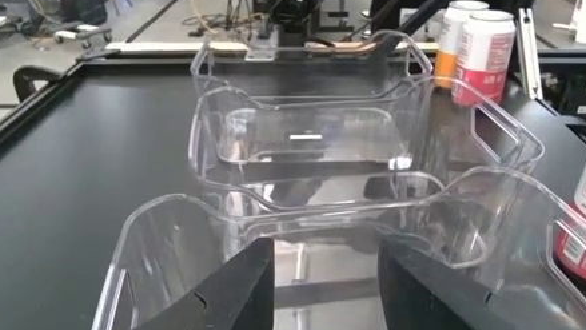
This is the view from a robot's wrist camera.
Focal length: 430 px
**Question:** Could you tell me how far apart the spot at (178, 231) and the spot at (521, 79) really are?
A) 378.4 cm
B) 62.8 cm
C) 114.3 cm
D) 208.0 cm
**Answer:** B

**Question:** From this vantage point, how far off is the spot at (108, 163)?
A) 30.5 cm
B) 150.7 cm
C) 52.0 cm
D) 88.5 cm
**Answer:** C

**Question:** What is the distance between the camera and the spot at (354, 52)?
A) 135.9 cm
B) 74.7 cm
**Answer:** B

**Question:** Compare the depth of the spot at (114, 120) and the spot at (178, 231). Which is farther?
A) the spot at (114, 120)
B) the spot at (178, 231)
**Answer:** A

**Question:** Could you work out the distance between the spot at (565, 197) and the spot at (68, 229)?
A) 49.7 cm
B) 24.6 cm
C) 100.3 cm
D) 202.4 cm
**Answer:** A

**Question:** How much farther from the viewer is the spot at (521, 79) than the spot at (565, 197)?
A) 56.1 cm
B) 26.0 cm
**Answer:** B

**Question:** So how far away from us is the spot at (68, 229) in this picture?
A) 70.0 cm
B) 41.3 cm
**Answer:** B

